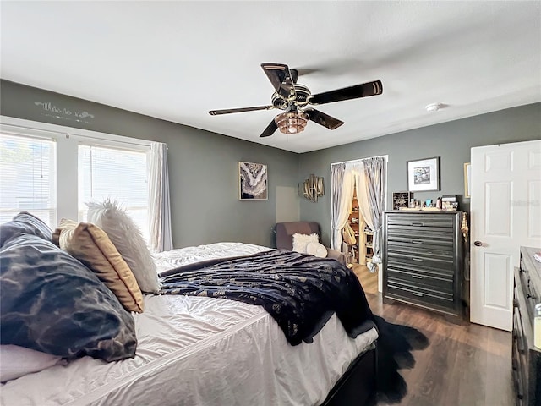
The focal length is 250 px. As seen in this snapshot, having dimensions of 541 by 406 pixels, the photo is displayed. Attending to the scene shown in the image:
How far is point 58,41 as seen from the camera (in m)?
1.70

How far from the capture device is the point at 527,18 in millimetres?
1490

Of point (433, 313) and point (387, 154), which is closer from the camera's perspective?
point (433, 313)

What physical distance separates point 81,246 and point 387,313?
131 inches

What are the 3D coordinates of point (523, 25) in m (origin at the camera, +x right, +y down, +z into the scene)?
(1.59, -1.12, 1.55)

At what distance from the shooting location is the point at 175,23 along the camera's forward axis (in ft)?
5.04

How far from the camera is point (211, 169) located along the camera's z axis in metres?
3.82

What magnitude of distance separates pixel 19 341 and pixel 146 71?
2054mm

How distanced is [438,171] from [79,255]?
3.96m

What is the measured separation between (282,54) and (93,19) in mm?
1223

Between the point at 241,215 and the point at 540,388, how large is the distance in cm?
368

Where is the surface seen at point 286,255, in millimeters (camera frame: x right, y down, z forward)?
(154, 492, 2295)

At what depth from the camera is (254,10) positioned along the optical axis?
144 centimetres

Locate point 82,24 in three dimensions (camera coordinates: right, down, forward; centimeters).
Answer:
(-118, -112, 155)

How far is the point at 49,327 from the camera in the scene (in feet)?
2.35

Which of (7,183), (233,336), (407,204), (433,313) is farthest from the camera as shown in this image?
(407,204)

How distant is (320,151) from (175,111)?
2873 millimetres

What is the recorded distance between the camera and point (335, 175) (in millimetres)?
4586

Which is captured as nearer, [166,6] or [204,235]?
[166,6]

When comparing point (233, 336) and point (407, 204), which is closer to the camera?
point (233, 336)

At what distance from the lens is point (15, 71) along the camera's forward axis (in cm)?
207

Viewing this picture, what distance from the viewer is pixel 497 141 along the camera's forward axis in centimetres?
296

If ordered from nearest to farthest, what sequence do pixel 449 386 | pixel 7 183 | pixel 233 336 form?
pixel 233 336 → pixel 449 386 → pixel 7 183
